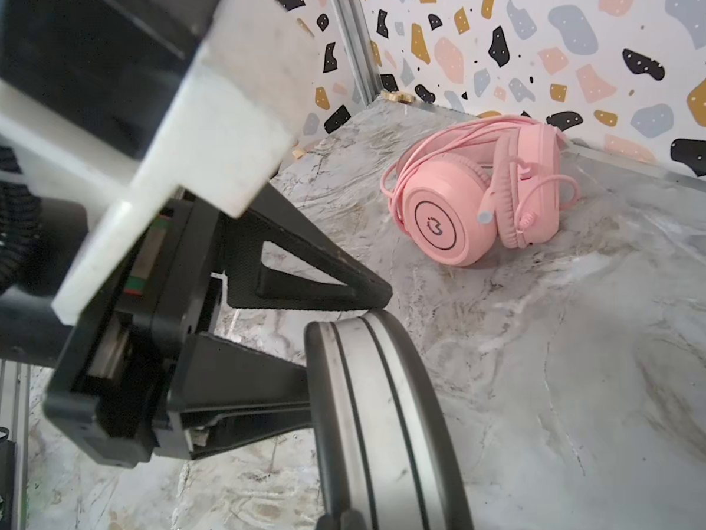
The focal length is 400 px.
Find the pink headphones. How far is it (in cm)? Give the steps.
Pixel: (445, 196)
Edge pixels: (461, 124), (495, 236)
Span in pixels = √((495 - 461)² + (236 - 124)²) = 117 px
True span ≈ 11.2 cm
Distance from the camera = focal length × true span / span in pixels = 400 × 11.2 / 117 = 38.3 cm
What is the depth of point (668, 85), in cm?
37.3
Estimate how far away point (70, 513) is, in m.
0.405
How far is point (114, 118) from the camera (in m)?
0.070
